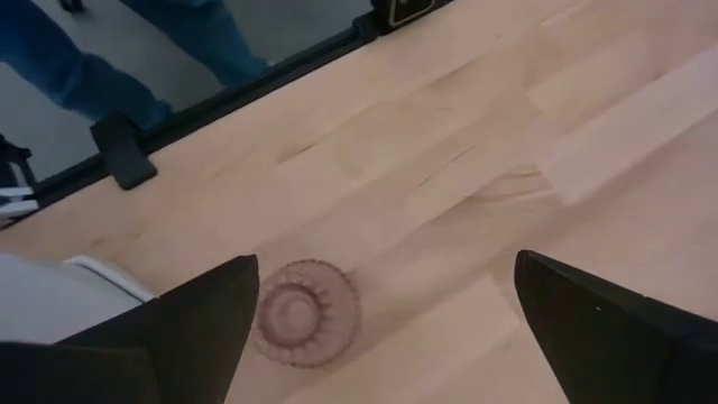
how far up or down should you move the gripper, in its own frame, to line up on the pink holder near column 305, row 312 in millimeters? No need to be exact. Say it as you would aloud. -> Forty-two millimetres down.
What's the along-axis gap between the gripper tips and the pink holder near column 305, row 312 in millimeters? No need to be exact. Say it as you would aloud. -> Thirty-four millimetres.
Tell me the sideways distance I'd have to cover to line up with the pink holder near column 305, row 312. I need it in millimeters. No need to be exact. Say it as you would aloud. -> Thirty-two millimetres left.
